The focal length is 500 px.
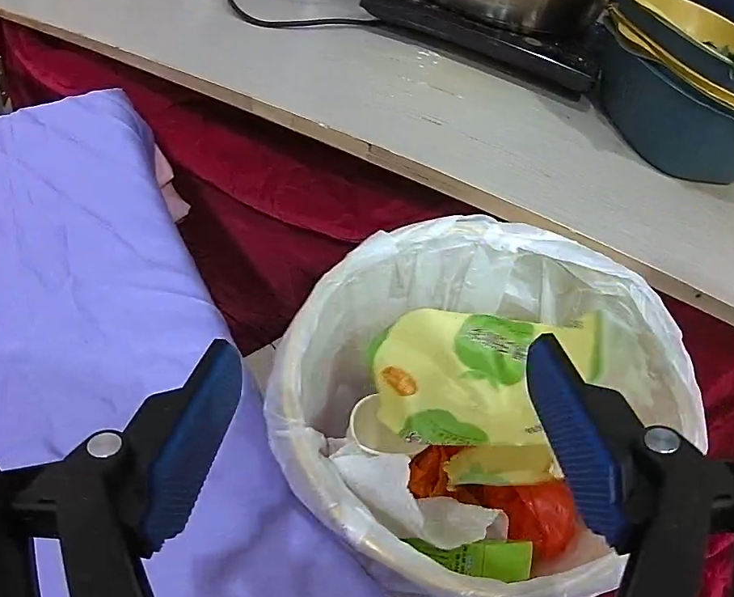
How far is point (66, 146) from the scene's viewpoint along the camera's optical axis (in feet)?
1.192

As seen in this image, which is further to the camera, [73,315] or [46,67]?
[46,67]

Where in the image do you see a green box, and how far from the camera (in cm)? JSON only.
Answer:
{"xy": [485, 559], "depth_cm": 25.2}

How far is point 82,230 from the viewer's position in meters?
0.313

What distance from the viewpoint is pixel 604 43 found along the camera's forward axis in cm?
42.5

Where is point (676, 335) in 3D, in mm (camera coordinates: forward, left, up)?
(276, -197, -32)

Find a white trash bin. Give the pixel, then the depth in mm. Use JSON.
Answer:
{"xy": [299, 397], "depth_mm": 242}

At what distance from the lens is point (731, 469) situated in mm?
70

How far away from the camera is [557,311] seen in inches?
13.72

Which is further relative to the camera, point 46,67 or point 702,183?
point 46,67

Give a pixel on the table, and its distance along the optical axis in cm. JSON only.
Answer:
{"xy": [380, 90], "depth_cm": 42.1}

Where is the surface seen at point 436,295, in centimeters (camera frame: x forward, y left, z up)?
(36.6, -5.1, 0.2)

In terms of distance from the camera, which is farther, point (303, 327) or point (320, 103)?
point (320, 103)

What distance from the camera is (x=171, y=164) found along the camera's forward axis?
0.553m

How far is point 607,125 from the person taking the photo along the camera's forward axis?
0.450 m

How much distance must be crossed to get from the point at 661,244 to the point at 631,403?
0.415 ft

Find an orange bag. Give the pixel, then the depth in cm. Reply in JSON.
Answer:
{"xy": [533, 510], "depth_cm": 28.0}

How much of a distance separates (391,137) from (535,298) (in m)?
0.165

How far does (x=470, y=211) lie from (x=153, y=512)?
0.353 m

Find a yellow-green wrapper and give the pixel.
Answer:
(461,373)

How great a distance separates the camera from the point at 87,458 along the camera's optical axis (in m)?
0.075

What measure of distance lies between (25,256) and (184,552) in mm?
225
